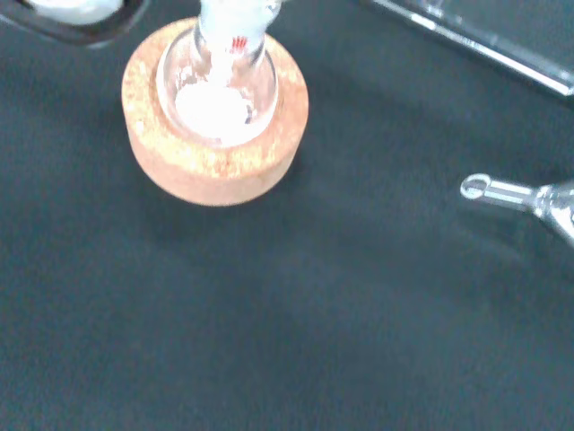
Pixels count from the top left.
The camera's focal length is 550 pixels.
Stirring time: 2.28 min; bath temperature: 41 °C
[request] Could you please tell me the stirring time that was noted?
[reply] 2.28 min
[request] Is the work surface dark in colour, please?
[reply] Yes, it is dark
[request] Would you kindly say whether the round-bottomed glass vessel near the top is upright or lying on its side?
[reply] Upright
[request] Compare the depth of the spot near <215, 94> and the spot at <424, 249>. Which is farther?
[reply] spot at <424, 249>
[request] How far into the scene is the spot at <238, 247>, counting from the camera, in centimeters? Digits only.
[reply] 24.0
[request] which of the spot at <291, 240> and the spot at <221, 74> does the camera see from farther away
[reply] spot at <291, 240>
[request] What's the camera's distance to the spot at <381, 54>, in centimeters? Digits only.
[reply] 29.6
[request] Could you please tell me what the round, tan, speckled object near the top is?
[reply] A cork ring
